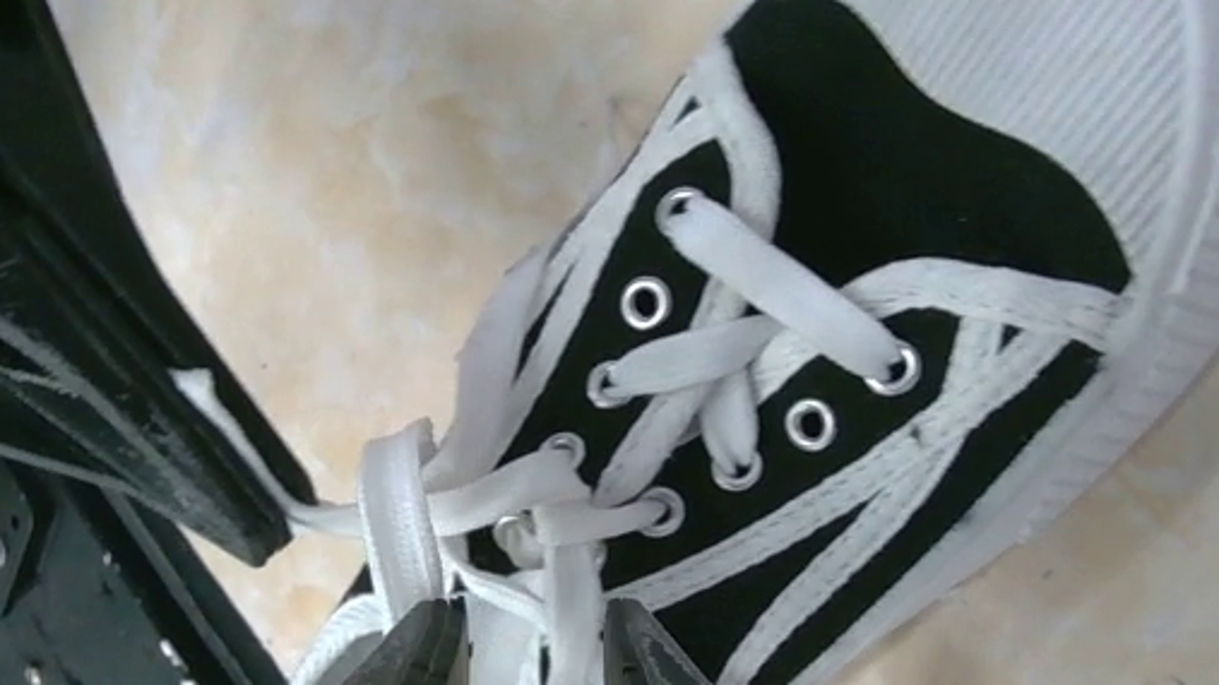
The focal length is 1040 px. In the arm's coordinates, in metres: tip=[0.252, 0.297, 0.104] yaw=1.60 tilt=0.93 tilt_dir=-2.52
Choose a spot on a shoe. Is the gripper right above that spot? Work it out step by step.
Shoe: pixel (890, 292)
Going straight down, the gripper lands at: (655, 577)
Error right in the image: about 0.035 m
Error up in the image: about 0.048 m
Image right, in the arm's axes = (cos(yaw), sin(yaw)) = (cos(1.60), sin(1.60)) = (-0.029, 1.000)
Image up, in the arm's axes = (-sin(yaw), cos(yaw)) = (-1.000, -0.029)
Move = error right * image right + error up * image up = 0.035 * (-0.029, 1.000) + 0.048 * (-1.000, -0.029) = (-0.049, 0.034) m
New position = tip + move = (0.252, 0.297) + (-0.049, 0.034) = (0.203, 0.331) m
Length of the move = sqrt((-0.049)^2 + 0.034^2) = 0.060 m
Lined up (within 0.02 m)? 0.060 >= 0.02, so no
